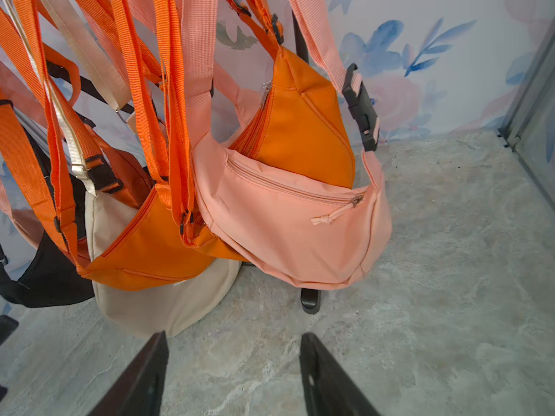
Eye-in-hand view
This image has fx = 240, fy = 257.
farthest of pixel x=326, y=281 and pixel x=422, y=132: pixel x=422, y=132
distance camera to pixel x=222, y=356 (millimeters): 384
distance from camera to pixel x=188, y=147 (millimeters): 255
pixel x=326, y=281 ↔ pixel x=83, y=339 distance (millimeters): 508
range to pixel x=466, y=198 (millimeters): 483
